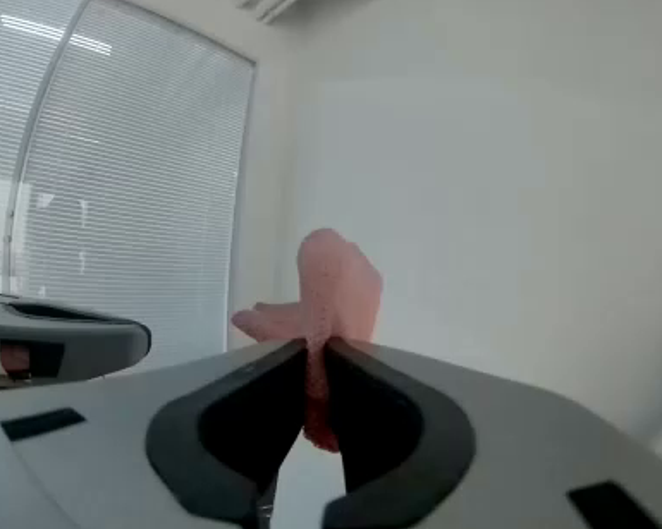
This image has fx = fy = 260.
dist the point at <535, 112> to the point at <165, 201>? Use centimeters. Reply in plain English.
I get 165.5 cm.
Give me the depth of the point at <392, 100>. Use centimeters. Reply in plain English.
I'd estimate 105.0 cm.
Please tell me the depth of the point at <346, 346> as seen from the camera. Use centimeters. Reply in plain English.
It's roughly 10.8 cm from the lens.
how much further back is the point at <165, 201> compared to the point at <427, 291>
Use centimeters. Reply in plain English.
Roughly 16.0 cm.
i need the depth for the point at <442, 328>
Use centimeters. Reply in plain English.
Estimated at 95.3 cm.
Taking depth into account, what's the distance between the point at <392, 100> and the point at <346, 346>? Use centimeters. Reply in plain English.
My estimate is 126.8 cm.
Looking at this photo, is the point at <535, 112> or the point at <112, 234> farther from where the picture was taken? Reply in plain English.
I think the point at <112, 234>.
